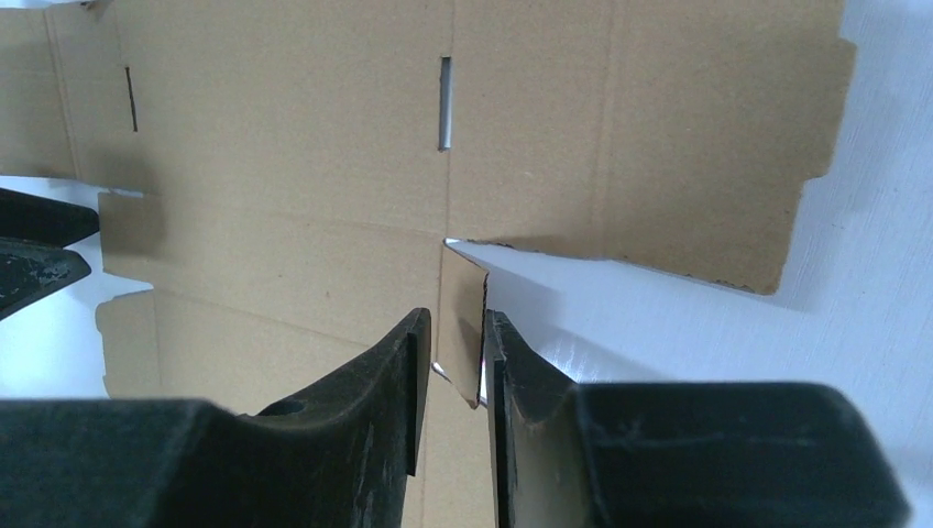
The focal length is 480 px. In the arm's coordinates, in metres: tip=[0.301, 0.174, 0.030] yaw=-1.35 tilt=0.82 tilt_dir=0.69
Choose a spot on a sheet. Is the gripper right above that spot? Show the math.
Sheet: at (331, 165)
Going straight down, the gripper lands at: (481, 308)
Offset right in the image ≈ -0.063 m
Offset up in the image ≈ 0.049 m
Image right, in the arm's axes = (cos(yaw), sin(yaw)) = (cos(-1.35), sin(-1.35)) = (0.219, -0.976)
Image up, in the arm's axes = (-sin(yaw), cos(yaw)) = (0.976, 0.219)
Move = offset right * image right + offset up * image up = -0.063 * (0.219, -0.976) + 0.049 * (0.976, 0.219) = (0.034, 0.072) m
Goal = tip + move = (0.301, 0.174) + (0.034, 0.072) = (0.335, 0.246) m
Distance to move = sqrt(0.034^2 + 0.072^2) = 0.080 m
Lined up (within 0.02 m)? 0.080 >= 0.02, so no
